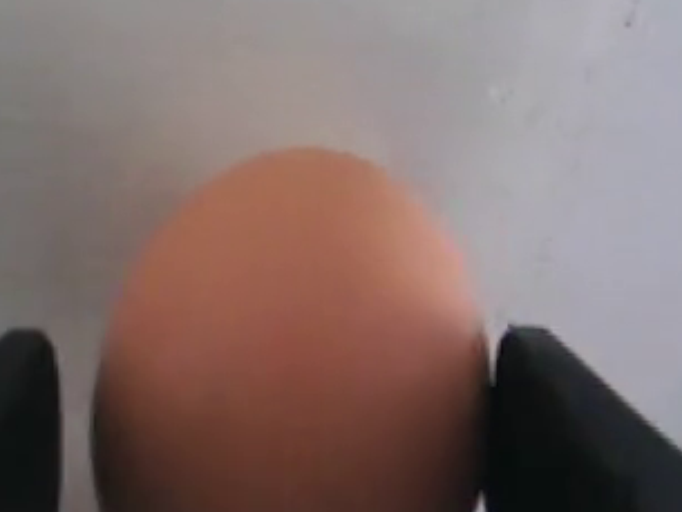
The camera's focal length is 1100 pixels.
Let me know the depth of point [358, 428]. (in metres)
About 0.105 m from the camera.
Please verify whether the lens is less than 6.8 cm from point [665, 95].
no
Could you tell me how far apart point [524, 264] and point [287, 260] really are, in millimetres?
Roughly 49 mm.
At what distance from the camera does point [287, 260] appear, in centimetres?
Depth: 10.8 cm.
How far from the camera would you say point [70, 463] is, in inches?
It's 5.9 in away.
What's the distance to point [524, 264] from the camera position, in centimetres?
Around 14.8 cm.
